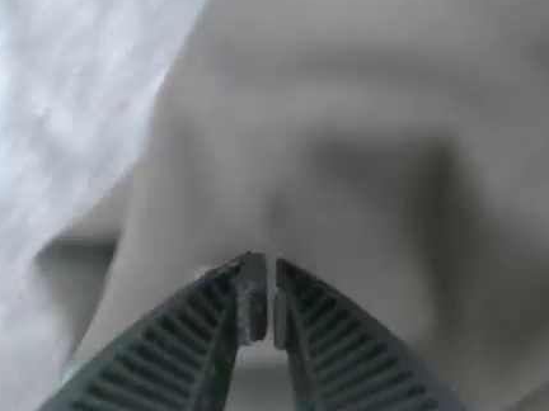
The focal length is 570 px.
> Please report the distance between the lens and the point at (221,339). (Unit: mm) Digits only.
110
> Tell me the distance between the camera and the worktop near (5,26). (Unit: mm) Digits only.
169
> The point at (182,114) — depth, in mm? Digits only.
172
